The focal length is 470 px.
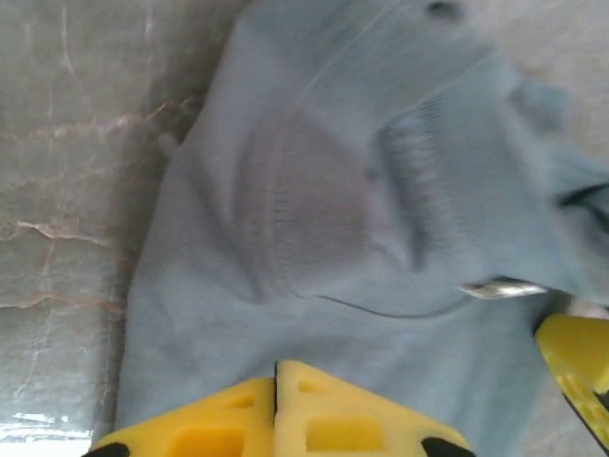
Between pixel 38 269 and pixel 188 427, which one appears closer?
pixel 188 427

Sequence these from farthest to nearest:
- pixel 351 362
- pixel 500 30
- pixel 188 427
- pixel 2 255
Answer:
pixel 500 30, pixel 351 362, pixel 2 255, pixel 188 427

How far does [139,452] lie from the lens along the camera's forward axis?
0.06 meters

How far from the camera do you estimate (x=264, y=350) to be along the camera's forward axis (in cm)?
15.8

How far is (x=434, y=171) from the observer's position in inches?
5.96

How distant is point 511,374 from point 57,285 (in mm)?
214

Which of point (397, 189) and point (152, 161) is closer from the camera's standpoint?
point (152, 161)

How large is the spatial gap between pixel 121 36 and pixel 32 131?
0.111 feet

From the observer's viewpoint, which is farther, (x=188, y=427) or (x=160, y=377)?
(x=160, y=377)

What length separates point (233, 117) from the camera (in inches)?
5.00

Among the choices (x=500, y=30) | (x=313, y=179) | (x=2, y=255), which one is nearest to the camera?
(x=2, y=255)

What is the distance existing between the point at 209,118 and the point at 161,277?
0.155ft

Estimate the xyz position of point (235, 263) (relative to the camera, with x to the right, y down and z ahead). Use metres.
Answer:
(-0.020, 0.010, 0.135)

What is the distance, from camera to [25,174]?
0.11 metres

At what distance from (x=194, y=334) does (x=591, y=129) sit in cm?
28.3

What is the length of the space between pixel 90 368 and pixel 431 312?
12.6 cm

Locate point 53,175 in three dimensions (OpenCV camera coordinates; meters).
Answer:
(-0.064, -0.013, 0.114)

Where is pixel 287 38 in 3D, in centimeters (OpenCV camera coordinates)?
(-0.5, -5.4, 13.1)

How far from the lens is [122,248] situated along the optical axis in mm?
129

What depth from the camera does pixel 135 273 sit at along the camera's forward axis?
13.0 centimetres

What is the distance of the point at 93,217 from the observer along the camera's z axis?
12.3 cm

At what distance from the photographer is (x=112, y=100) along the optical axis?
4.72 inches
